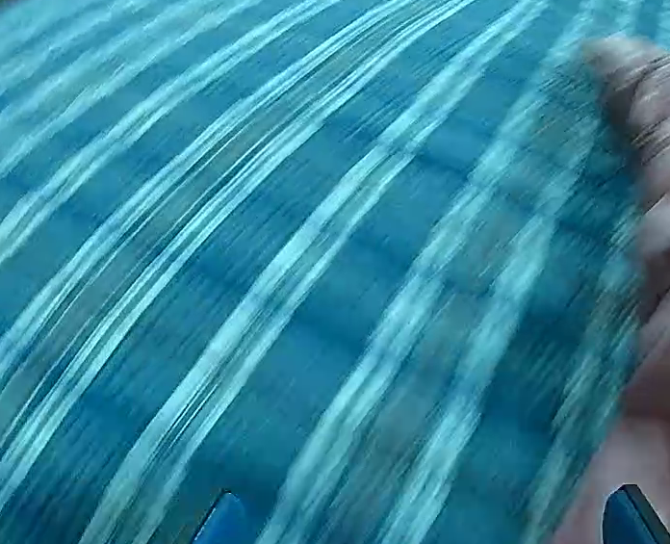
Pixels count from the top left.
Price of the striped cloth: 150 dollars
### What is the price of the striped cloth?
150 dollars

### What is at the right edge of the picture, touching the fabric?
A person's hand

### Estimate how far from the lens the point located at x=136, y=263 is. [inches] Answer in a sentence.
The distance from the camera to the point located at x=136, y=263 comes out to 7.0 inches.

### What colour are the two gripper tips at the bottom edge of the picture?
Blue

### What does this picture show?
A blurry close-up of blue-teal fabric with pale stripes, with a hand at the right and two gripper tips at the bottom edge.

